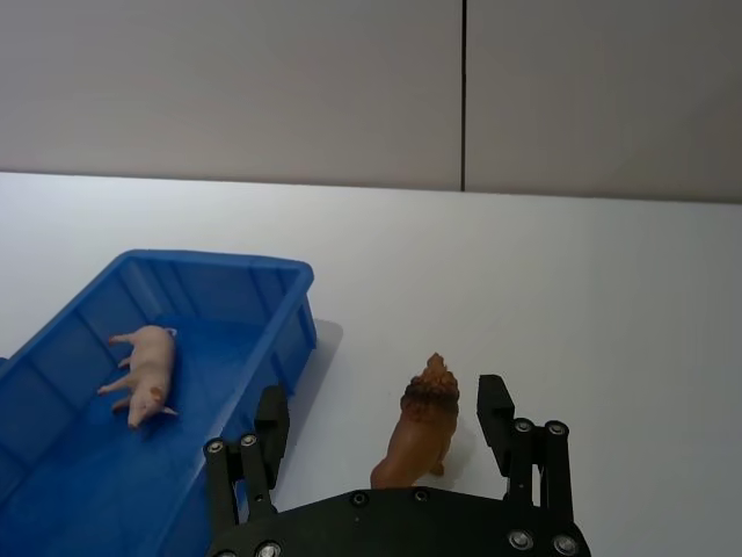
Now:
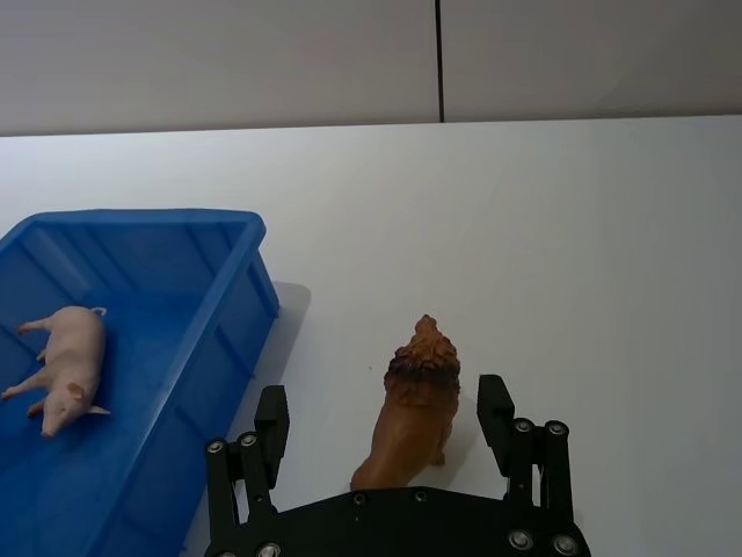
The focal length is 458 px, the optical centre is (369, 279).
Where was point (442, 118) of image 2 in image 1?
[463, 188]
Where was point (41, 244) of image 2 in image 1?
[131, 274]
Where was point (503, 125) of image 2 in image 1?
[516, 198]
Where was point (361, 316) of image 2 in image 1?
[384, 352]
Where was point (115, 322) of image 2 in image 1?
[183, 341]
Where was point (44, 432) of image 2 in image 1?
[130, 423]
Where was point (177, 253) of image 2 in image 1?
[240, 289]
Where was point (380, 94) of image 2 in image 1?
[412, 164]
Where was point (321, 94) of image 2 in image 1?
[361, 160]
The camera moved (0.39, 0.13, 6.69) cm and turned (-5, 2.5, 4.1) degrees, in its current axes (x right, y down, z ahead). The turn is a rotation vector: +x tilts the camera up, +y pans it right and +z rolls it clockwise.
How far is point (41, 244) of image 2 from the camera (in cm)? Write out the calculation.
In image 1: (131, 274)
Lens distortion: small
With the camera's turn undone = (131, 274) rotated by (5, -2.5, -4.1) degrees = (103, 252)
Shift in x = 103 − 41 = 62 px
Pixels from centre = 103 − 369 = -266 px
Depth = (focal length × move right − pixels from centre × move ahead) ÷ shift = (458 × 0.39 − (-266) × 6.69) ÷ 62 = (178.62 − (-1779.54)) ÷ 62 = 1958.16 ÷ 62 = 31.6 cm
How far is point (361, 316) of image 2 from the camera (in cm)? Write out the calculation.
In image 1: (384, 352)
Lens distortion: small
With the camera's turn undone = (384, 352) rotated by (5, -2.5, -4.1) degrees = (368, 311)
Shift in x = 368 − 361 = 7 px, too small to triangulate
Depth by eye ≈ 29.6 cm
